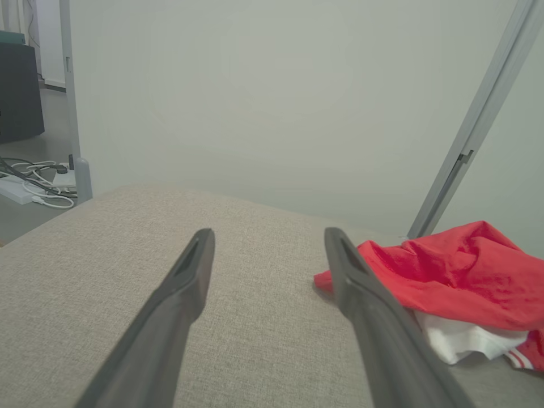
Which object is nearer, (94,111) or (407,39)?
(407,39)

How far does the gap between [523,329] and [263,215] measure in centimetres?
32.5

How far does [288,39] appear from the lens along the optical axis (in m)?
0.61

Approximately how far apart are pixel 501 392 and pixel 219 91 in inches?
27.66

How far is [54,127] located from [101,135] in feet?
4.33

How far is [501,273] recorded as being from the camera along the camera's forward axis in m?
0.27

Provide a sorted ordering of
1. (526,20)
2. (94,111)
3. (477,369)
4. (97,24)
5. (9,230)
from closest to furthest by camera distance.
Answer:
(477,369) < (526,20) < (97,24) < (94,111) < (9,230)

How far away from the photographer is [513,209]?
70.6 cm

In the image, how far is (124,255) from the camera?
0.994 feet

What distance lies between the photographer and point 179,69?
26.34 inches

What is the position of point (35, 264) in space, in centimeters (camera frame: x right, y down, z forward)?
(-23.6, 6.1, 27.6)

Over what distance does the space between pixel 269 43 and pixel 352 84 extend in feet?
0.68

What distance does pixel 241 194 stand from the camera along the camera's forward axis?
78.9 cm

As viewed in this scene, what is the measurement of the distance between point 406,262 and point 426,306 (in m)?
0.07

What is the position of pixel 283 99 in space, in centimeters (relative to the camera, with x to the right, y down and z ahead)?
(2.6, -24.9, 66.7)

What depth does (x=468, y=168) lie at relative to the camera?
26.91 inches

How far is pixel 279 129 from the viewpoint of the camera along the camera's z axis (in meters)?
0.70

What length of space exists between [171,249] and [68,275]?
0.326ft

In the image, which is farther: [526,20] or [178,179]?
[178,179]

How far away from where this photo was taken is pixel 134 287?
265mm

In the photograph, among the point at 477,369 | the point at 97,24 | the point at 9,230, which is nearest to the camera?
the point at 477,369

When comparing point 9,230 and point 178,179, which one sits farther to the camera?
point 9,230

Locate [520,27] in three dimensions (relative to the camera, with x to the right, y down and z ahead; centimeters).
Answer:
(51.8, -36.8, 54.5)
